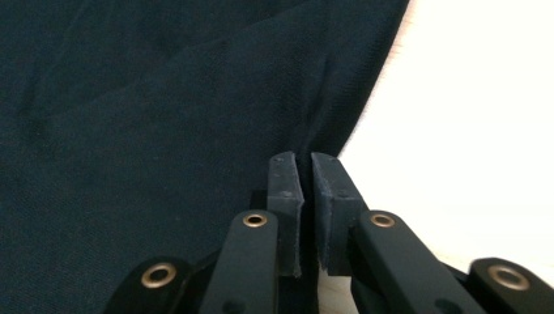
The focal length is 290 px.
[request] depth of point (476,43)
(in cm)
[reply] around 13.3 centimeters
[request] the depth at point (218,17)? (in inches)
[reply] around 6.1 inches
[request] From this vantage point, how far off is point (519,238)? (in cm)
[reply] around 10.1 centimeters
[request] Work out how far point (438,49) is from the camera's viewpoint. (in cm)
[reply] around 13.5 centimeters
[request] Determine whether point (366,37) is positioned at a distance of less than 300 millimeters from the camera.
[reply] yes
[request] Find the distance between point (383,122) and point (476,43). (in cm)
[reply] around 6.4 centimeters
